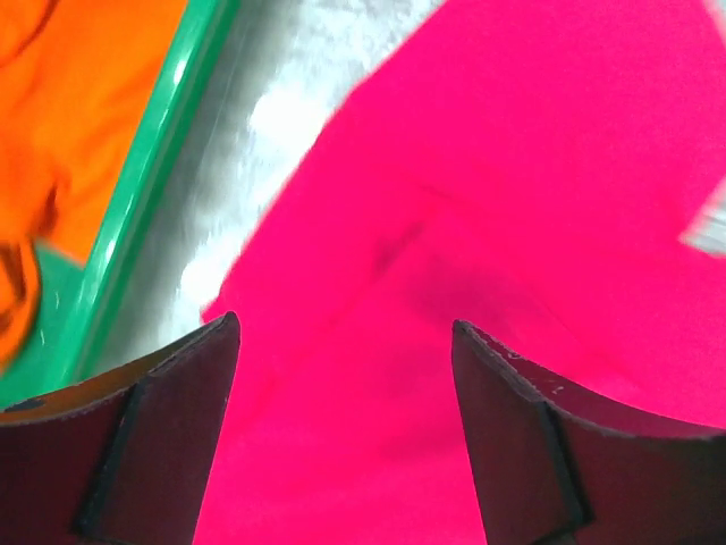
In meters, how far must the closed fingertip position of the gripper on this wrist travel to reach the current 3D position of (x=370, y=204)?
0.12

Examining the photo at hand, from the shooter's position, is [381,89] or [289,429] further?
[289,429]

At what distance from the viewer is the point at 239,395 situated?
26.8 centimetres

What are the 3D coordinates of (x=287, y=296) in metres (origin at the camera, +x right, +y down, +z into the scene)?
(-0.043, 0.013, 0.261)

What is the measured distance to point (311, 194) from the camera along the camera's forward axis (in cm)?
25.4

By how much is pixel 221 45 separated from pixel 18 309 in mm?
187

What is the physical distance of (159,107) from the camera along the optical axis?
0.609ft

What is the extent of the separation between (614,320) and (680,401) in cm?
7.5

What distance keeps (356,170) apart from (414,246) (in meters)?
0.05

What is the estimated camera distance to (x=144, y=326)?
26.7 cm

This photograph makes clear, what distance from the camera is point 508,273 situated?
261 millimetres

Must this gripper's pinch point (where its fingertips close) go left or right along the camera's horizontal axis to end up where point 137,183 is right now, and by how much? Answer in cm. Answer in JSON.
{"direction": "left", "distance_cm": 9.1}

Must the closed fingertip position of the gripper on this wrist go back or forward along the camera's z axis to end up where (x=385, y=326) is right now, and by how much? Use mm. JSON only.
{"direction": "forward", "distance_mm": 112}

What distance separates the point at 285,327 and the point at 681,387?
253mm

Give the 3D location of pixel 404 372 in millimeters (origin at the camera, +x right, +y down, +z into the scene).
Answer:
(26, 59, 267)

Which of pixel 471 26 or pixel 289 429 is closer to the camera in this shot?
pixel 471 26

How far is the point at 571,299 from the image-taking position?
0.870 ft

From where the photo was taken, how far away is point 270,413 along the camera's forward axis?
271mm

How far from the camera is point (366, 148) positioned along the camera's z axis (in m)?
0.25

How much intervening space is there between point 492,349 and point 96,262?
0.17 meters

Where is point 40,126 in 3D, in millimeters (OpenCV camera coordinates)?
(-172, -80, 235)

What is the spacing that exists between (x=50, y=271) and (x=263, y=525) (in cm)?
20.2

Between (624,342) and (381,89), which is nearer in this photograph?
(381,89)

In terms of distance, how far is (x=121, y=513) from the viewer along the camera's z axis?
0.08 m

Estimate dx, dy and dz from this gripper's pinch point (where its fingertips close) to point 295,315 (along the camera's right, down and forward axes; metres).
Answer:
(-0.033, 0.006, 0.113)
